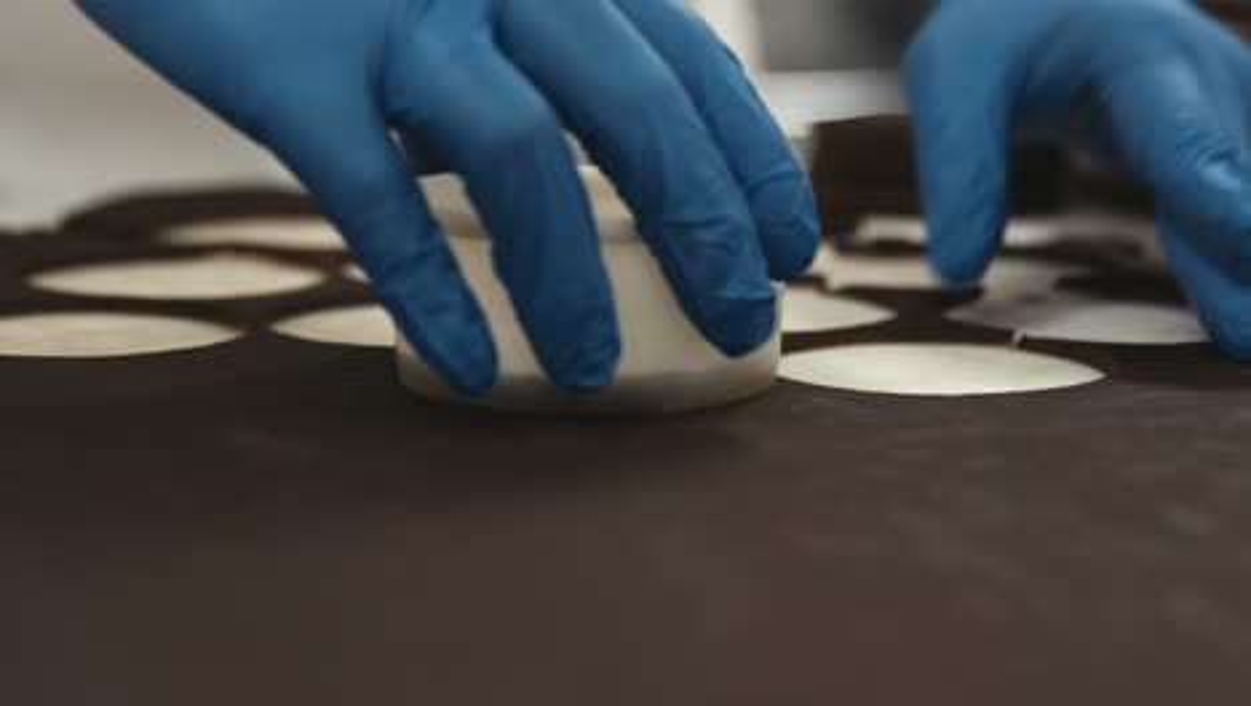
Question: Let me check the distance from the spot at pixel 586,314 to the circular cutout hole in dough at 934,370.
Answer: Approx. 0.100 m.

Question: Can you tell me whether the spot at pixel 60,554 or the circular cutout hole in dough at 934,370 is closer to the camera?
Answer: The spot at pixel 60,554.

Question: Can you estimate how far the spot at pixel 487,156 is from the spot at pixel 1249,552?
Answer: Approx. 0.143 m.

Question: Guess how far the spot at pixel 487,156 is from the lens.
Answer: Approx. 0.349 m.

